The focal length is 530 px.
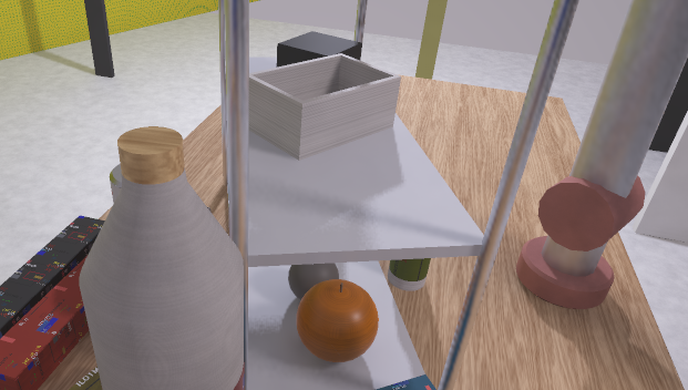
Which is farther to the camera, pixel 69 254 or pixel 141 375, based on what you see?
pixel 69 254

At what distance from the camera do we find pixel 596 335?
0.615 m

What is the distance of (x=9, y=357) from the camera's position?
45.3cm

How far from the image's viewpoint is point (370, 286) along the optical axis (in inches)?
24.72

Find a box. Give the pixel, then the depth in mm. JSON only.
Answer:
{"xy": [36, 344], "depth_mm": 469}

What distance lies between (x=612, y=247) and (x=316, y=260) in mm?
559

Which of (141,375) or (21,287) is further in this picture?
(21,287)

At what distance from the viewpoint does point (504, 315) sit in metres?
0.626

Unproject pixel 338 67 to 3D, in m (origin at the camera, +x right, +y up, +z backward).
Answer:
(-0.007, 0.139, -0.576)

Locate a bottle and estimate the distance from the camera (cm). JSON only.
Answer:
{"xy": [166, 315], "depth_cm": 25.2}

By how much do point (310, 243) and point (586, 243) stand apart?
367 millimetres

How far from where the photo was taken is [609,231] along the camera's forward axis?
22.79 inches

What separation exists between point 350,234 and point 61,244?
39.0 cm

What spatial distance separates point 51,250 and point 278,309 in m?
0.268

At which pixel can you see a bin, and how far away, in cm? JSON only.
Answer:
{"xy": [324, 113], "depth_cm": 47.2}

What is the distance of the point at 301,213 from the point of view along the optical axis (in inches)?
15.93

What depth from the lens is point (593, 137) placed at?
22.71 inches

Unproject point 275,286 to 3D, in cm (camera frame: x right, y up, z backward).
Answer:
(-8.0, -10.6, -61.0)

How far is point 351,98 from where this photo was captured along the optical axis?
1.607 feet
